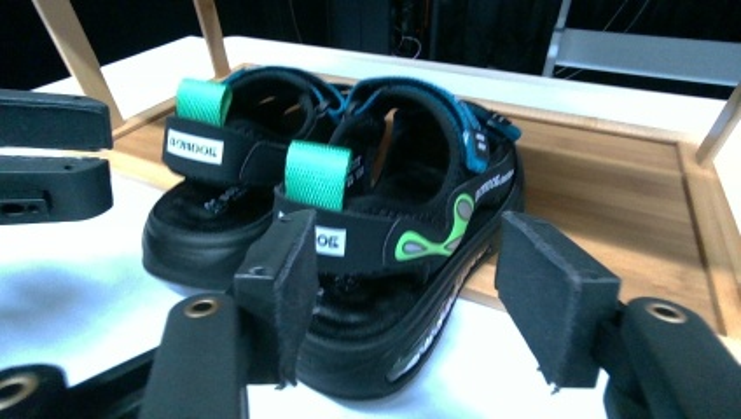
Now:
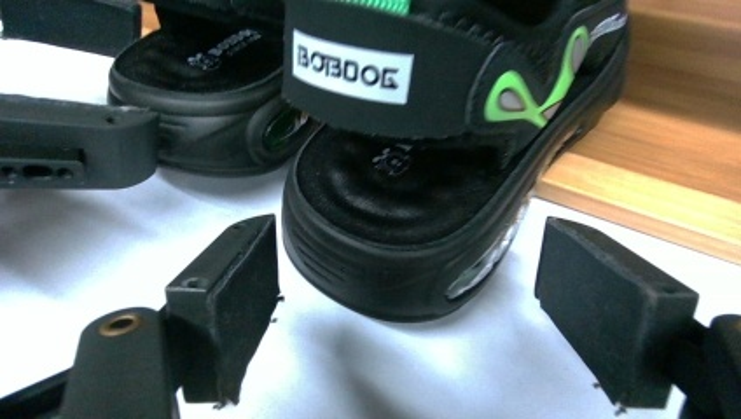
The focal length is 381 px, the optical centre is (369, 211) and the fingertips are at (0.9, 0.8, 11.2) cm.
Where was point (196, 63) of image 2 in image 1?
[210, 207]
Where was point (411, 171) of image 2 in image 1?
[361, 287]
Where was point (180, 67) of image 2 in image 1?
[199, 211]
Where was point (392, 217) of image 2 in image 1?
[345, 321]
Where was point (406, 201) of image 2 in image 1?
[355, 309]
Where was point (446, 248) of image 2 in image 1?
[383, 342]
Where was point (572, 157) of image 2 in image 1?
[488, 268]
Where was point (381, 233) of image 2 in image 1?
[337, 333]
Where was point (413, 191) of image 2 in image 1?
[361, 302]
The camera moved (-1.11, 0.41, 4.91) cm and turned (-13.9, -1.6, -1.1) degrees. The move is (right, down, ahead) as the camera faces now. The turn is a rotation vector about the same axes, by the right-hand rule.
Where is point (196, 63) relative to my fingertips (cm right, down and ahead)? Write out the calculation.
Same point in image 1: (210, 207)
Lens distortion: small
Corrected for the turn = (210, 207) rotated by (13.9, 1.6, 1.1) degrees = (218, 110)
Parallax in y = 110 - 63 = 47 px
Pixels from centre = 110 - 211 = -101 px
Depth = (focal length * move down - pixels from centre * move ahead) / parallax = (381 * 0.41 - (-101) * 4.91) / 47 = (156.21 - (-495.91)) / 47 = 652.12 / 47 = 13.9 cm
Right of the camera = (x - centre x) * depth / focal length = (196 - 369) * 13.9 / 381 = -6.3 cm
Down from the camera = (y - centre y) * depth / focal length = (63 - 211) * 13.9 / 381 = -5.4 cm
From the fingertips = (right, down, depth) - fingertips = (-6.3, -5.4, 13.9) - (0.9, 0.8, 11.2) = (-7.2, -6.2, 2.7) cm
Is that point where the fingertips would close? no
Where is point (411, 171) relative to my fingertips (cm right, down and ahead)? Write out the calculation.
Same point in image 1: (361, 287)
Lens distortion: small
Corrected for the turn = (361, 287) rotated by (13.9, 1.6, 1.1) degrees = (371, 194)
Parallax in x = 371 - 411 = -40 px
Pixels from centre = 371 - 369 = 2 px
Depth = (focal length * move right - pixels from centre * move ahead) / parallax = (381 * (-1.11) - 2 * 4.91) / (-40) = (-422.91 - 9.82) / (-40) = -432.73 / (-40) = 10.8 cm
Right of the camera = (x - centre x) * depth / focal length = (411 - 369) * 10.8 / 381 = 1.2 cm
Down from the camera = (y - centre y) * depth / focal length = (171 - 211) * 10.8 / 381 = -1.1 cm
From the fingertips = (right, down, depth) - fingertips = (1.2, -1.1, 10.8) - (0.9, 0.8, 11.2) = (0.3, -1.9, -0.4) cm
Is that point where the fingertips would close? no
